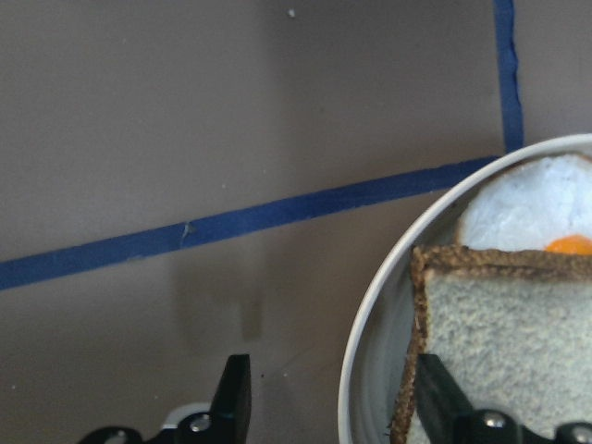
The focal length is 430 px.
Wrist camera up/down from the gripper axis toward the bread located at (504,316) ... Up
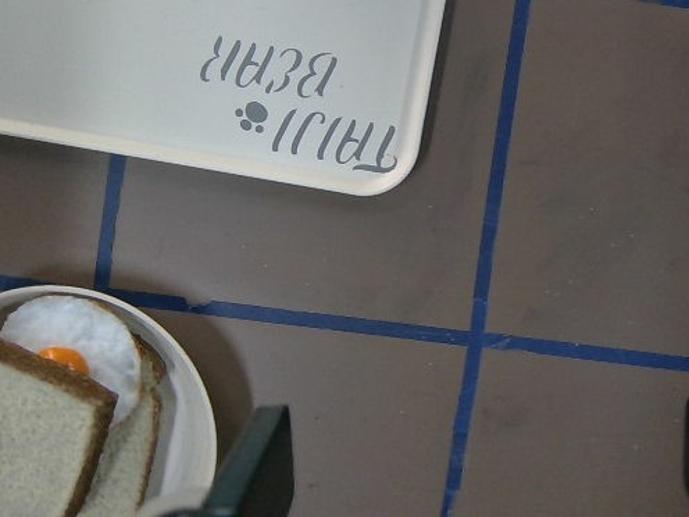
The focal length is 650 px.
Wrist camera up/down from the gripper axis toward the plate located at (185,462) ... Down
